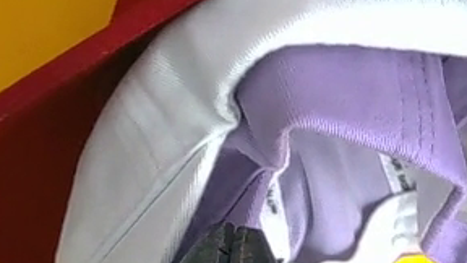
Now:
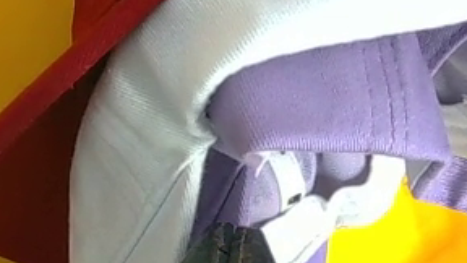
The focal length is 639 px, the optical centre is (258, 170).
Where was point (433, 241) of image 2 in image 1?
out of view
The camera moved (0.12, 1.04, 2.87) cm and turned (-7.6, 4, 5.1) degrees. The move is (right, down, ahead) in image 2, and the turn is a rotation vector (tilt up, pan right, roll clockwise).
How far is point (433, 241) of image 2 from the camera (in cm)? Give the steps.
Same point in image 1: out of view, so can't triangulate
Depth by eye: about 37.4 cm
